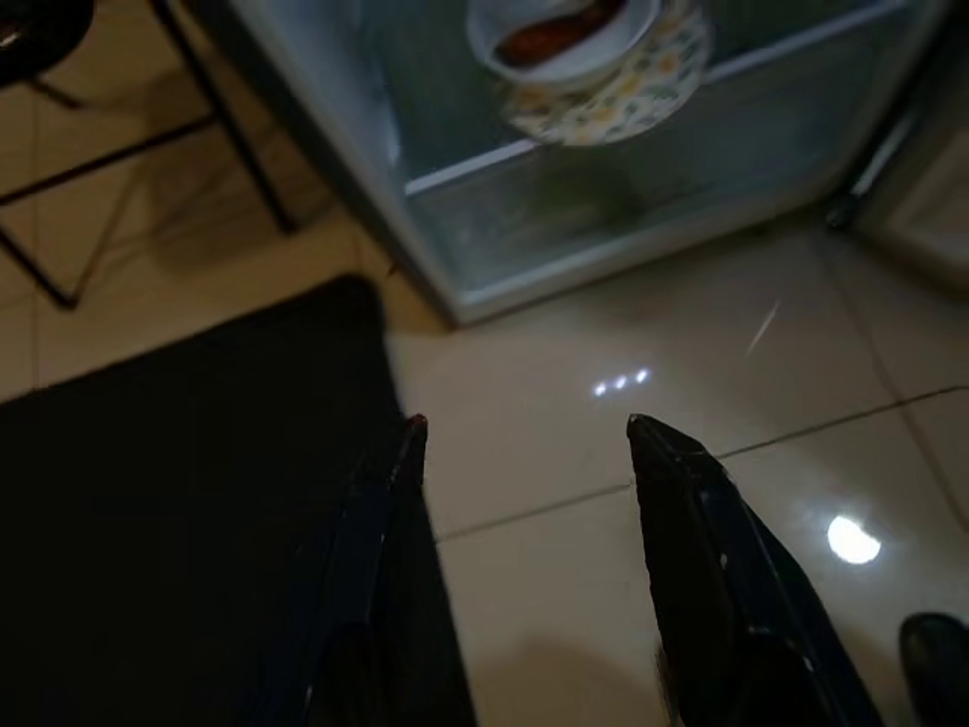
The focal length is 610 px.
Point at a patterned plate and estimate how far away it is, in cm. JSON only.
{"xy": [660, 74], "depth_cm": 37.2}
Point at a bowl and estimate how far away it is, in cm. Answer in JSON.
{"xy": [586, 64], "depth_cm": 37.4}
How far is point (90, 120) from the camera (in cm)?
83.8
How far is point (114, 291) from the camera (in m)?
0.77
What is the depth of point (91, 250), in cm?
79.2
